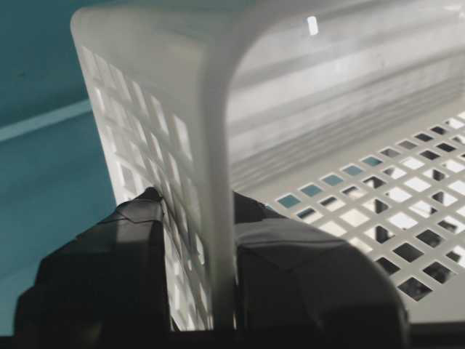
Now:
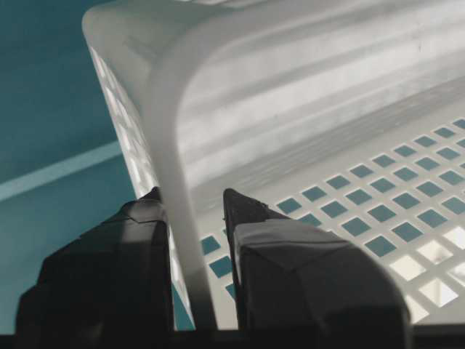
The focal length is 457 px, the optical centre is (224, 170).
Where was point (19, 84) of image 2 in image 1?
out of view
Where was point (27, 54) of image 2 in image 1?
out of view
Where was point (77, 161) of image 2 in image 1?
out of view
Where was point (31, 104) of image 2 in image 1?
out of view
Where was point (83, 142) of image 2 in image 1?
out of view
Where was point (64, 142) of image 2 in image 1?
out of view
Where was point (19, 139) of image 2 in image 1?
out of view
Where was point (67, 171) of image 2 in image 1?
out of view
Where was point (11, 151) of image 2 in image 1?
out of view
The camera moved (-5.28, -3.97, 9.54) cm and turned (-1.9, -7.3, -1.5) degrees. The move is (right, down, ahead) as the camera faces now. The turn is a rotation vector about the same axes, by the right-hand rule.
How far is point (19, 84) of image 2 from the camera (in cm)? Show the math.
Match in image 1: out of view, so can't triangulate
Depth ≈ 32.9 cm
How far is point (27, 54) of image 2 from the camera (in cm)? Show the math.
Match in image 1: out of view, so can't triangulate
Depth ≈ 32.3 cm
